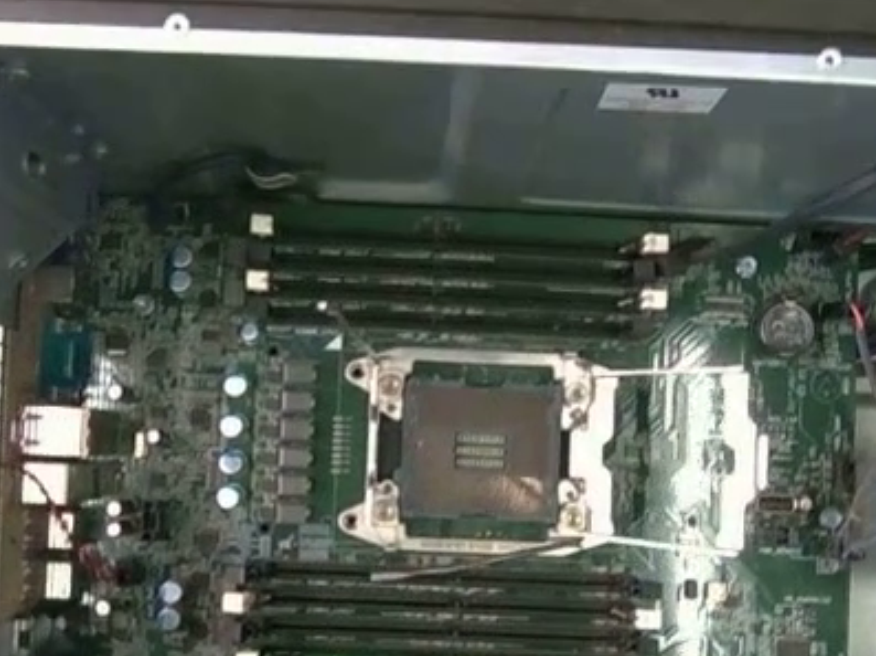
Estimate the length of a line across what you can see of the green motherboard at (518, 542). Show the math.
Actual span ≈ 27.6 cm
Edges: (97, 531), (834, 551)
Span in the image = √((834 − 97)² + (551 − 531)²) = 737 px
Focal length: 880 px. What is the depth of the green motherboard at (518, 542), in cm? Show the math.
Distance from the camera = focal length × actual span ÷ span in the image = 880 × 27.6 ÷ 737 = 33.0 cm
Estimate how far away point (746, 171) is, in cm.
27.7
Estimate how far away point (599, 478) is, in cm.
31.8
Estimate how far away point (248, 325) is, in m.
0.321
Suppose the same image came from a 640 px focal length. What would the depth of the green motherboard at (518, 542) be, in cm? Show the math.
Distance from the camera = focal length × actual span ÷ span in the image = 640 × 27.6 ÷ 737 = 24.0 cm
